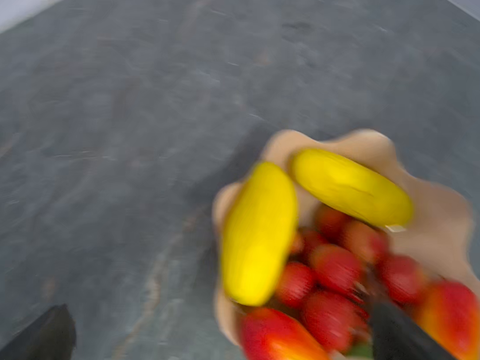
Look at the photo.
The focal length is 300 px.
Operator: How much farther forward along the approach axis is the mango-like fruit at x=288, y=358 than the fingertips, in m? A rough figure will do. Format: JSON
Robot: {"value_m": 0.07}
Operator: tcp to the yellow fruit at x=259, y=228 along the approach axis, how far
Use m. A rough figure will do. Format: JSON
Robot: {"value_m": 0.14}
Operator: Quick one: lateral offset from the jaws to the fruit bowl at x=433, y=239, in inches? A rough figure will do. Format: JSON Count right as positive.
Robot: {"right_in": 9}
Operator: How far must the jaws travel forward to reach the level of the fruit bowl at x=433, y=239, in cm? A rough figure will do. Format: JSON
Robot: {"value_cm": 17}
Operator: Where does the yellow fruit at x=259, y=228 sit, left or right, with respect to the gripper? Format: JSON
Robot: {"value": "right"}
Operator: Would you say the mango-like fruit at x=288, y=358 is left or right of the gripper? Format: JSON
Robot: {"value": "right"}
